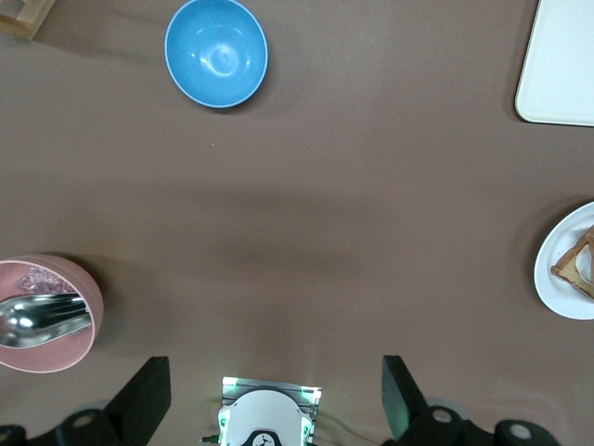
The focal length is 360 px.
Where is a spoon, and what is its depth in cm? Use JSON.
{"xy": [33, 320], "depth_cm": 57.3}
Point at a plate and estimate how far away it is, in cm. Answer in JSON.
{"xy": [560, 296], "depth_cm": 62.7}
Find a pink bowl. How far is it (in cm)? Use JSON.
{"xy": [57, 355], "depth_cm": 59.3}
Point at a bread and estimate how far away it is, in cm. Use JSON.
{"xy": [566, 269], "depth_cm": 60.4}
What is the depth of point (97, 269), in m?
0.62
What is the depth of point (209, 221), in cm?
59.2
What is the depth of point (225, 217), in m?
0.59
